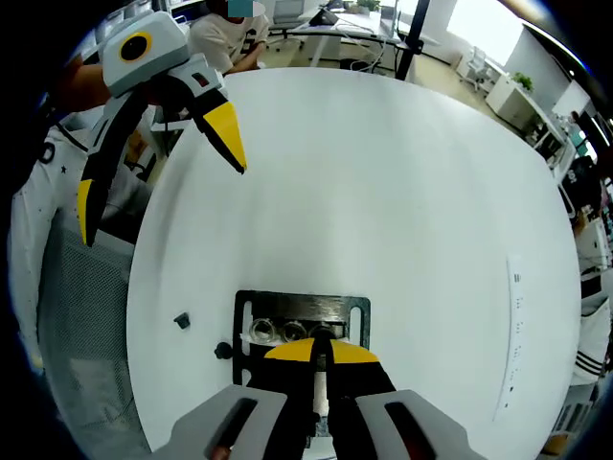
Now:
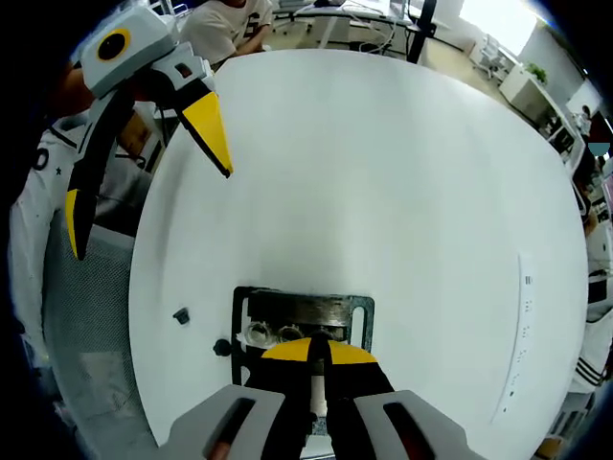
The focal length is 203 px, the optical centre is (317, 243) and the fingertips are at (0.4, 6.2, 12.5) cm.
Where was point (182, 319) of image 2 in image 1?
[183, 323]
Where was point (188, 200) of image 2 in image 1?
[189, 207]
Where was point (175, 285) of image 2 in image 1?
[175, 288]
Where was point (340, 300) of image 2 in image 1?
[339, 297]
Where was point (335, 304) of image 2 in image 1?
[335, 300]
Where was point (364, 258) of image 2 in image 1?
[359, 261]
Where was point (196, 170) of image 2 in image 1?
[197, 179]
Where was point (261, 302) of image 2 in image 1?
[262, 303]
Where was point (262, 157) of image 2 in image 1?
[262, 168]
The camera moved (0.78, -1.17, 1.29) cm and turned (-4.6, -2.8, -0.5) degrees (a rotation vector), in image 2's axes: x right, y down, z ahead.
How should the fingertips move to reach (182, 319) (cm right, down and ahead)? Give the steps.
In image 1: (183, 323)
Lens distortion: noticeable, but triangulation still works here
Corrected for the turn = (183, 323) rotated by (4.6, 2.8, 0.5) degrees = (200, 302)
Shift in x = 200 - 182 = 18 px
Pixels from centre = 200 - 317 = -117 px
Depth = (focal length · move right - pixels from centre · move ahead) / shift = (203 · 0.78 - (-117) · 1.29) / 18 = (158.34 - (-150.93)) / 18 = 309.27 / 18 = 17.2 cm
Right of the camera ≈ -14.6 cm
Down from the camera ≈ 8.1 cm
Offset = (right, down, depth) - fingertips = (-14.6, 8.1, 17.2) - (0.4, 6.2, 12.5) = (-15.0, 1.9, 4.7) cm
Between the fingers? no
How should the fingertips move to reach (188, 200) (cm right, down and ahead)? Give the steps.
In image 1: (189, 207)
Lens distortion: too large to triangulate
Estimated depth ≈ 21.2 cm
Right of the camera ≈ -16.1 cm
Down from the camera ≈ -5.3 cm
Offset = (right, down, depth) - fingertips = (-16.1, -5.3, 21.2) - (0.4, 6.2, 12.5) = (-16.5, -11.5, 8.7) cm
Between the fingers? no
